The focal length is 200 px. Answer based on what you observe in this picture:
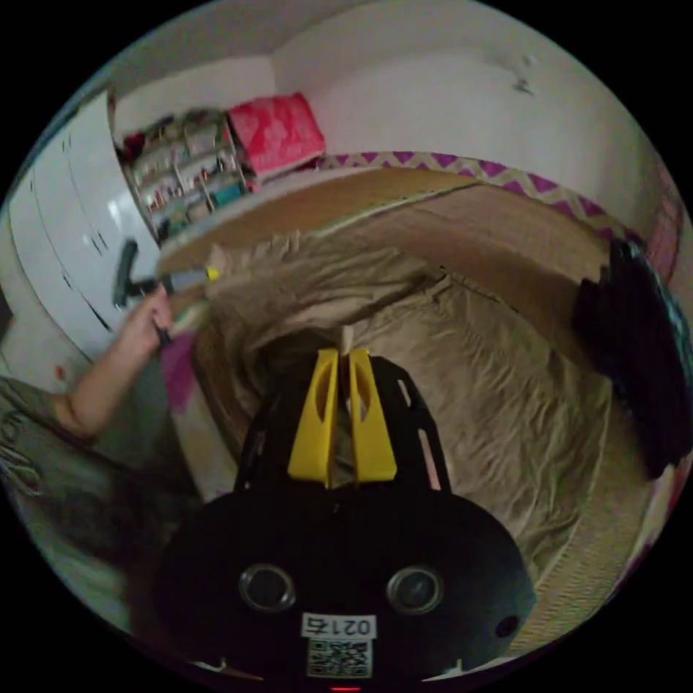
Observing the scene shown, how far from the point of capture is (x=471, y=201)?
82.6cm

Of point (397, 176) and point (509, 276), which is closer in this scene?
point (509, 276)

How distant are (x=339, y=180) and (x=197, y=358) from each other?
1.773m

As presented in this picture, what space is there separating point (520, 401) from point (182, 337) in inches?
32.19

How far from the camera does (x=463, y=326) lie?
0.327 meters

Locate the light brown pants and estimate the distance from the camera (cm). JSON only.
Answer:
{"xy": [463, 374], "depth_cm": 28.4}

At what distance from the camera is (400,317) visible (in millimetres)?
357

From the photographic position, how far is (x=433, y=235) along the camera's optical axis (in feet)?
1.944

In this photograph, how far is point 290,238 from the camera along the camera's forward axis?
61.4cm

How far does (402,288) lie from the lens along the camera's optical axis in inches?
15.72

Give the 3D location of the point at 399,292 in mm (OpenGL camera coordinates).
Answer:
(106, 108, -397)

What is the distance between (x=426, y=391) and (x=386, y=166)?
257.0 cm

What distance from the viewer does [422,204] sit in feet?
2.641

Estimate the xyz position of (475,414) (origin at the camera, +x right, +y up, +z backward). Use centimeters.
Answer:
(18.2, -9.5, -24.8)

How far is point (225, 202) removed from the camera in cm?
215.6

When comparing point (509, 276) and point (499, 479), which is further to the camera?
point (509, 276)

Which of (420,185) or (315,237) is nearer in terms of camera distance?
(315,237)

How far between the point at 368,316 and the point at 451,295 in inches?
6.71
